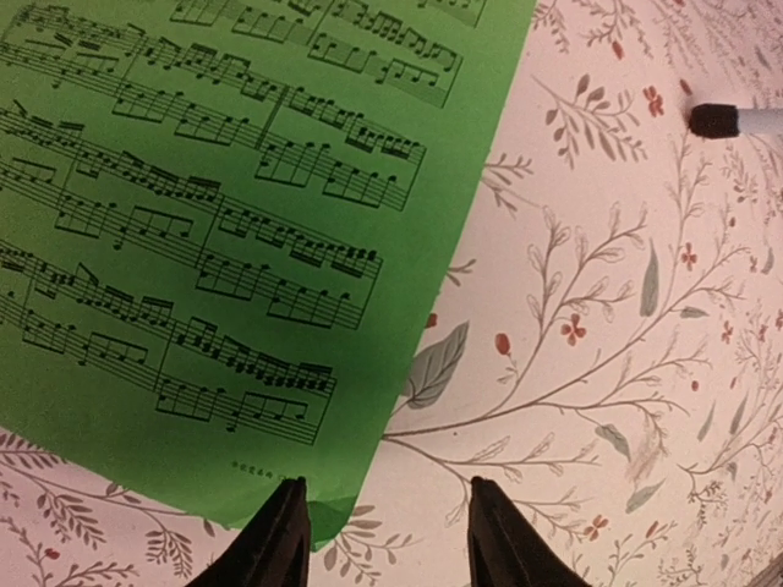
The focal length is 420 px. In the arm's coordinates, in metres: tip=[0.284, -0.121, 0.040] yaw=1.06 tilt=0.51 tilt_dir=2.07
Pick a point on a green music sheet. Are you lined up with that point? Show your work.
Green music sheet: at (240, 177)
Going straight down, the gripper lands at: (357, 446)
Gap right in the picture ≈ -0.035 m
Gap up in the picture ≈ 0.085 m
Picture right, in the arm's axes = (cos(yaw), sin(yaw)) = (cos(1.06), sin(1.06)) = (0.489, 0.872)
Picture up, in the arm's axes = (-sin(yaw), cos(yaw)) = (-0.872, 0.489)
Move = gap right * picture right + gap up * picture up = -0.035 * (0.489, 0.872) + 0.085 * (-0.872, 0.489) = (-0.091, 0.011) m
Target = tip + move = (0.284, -0.121) + (-0.091, 0.011) = (0.193, -0.110) m
Length of the move = sqrt((-0.091)^2 + 0.011^2) = 0.092 m
Lined up (within 0.02 m)? 0.092 >= 0.02, so no
